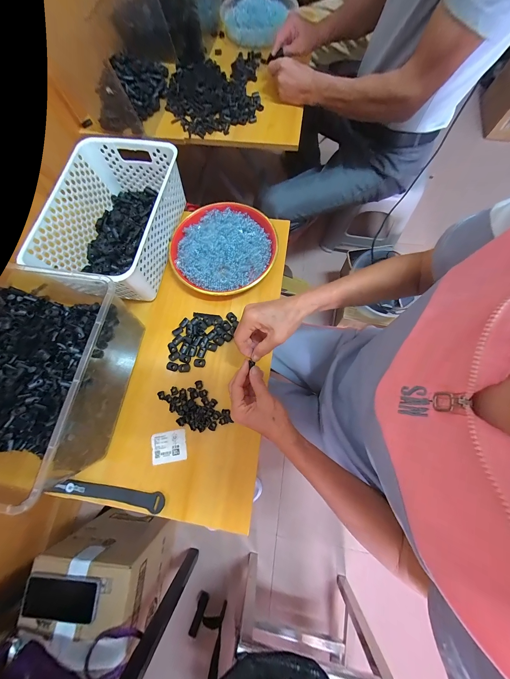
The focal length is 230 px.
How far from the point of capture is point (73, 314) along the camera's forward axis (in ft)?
1.374

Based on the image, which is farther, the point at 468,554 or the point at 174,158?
the point at 174,158

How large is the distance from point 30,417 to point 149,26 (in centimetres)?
98.5

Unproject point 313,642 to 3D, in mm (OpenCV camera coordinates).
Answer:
(158, 823, 635)

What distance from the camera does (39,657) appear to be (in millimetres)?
480

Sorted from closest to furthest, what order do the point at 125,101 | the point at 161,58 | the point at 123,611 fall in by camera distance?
the point at 123,611 → the point at 125,101 → the point at 161,58

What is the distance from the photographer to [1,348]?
39.7 centimetres

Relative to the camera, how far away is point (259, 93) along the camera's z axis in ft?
2.099

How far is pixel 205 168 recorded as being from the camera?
93.9cm

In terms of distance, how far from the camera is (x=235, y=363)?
439mm

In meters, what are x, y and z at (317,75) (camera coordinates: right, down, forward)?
(0.151, -0.641, 0.566)

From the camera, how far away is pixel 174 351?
0.445 m

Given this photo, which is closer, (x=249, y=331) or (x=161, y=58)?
(x=249, y=331)

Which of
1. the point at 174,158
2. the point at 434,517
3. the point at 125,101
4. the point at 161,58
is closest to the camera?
the point at 434,517

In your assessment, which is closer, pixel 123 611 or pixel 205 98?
pixel 123 611

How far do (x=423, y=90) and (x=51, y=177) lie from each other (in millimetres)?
874

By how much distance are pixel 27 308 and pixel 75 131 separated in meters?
0.552

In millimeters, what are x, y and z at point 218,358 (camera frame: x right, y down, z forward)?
(-69, 36, 441)

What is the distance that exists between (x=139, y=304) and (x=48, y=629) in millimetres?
736

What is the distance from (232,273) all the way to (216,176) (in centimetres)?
73.2

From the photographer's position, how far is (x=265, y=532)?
79.8cm

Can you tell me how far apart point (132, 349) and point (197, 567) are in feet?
2.761

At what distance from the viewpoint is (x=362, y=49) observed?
36.82 inches
